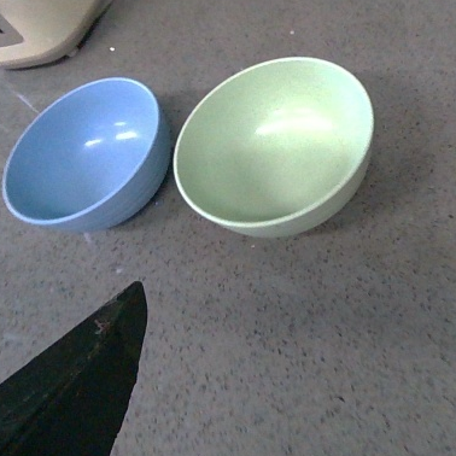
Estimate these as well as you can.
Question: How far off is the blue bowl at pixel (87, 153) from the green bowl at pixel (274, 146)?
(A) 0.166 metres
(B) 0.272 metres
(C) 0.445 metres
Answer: A

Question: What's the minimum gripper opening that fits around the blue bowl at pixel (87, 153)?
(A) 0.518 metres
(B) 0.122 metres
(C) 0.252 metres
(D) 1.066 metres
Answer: B

